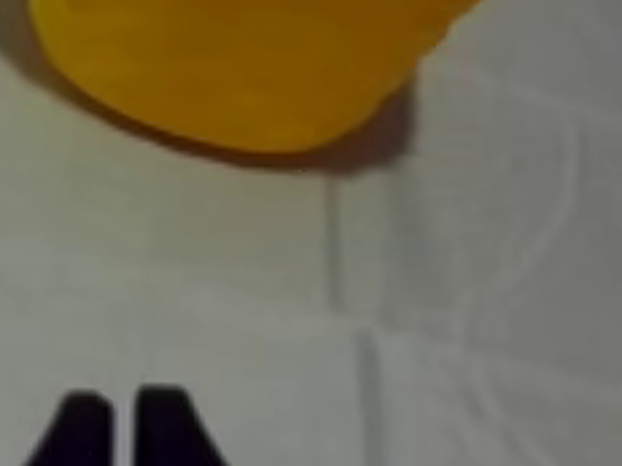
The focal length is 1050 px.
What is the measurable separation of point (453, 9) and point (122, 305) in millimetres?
149

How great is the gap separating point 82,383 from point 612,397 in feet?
0.68

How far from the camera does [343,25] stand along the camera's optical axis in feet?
1.12

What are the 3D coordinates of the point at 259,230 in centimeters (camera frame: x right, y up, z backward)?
(-1.9, 0.1, -37.9)

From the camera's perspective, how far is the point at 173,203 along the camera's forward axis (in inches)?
14.62

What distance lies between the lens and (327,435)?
32.9cm

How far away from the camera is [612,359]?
15.99 inches

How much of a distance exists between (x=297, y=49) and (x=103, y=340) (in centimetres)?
11.6

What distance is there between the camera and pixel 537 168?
18.65 inches

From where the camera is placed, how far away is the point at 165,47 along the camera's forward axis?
354 mm

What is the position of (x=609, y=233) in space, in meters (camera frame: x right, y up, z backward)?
(0.136, 0.000, -0.461)

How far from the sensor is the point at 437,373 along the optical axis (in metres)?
0.36

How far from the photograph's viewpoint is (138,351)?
323mm

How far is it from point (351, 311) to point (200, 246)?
0.06 m

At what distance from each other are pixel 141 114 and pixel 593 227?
209 millimetres

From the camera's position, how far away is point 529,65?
20.97 inches

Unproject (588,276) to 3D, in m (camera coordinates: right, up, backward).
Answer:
(0.118, -0.018, -0.435)

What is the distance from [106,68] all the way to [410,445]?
0.17m
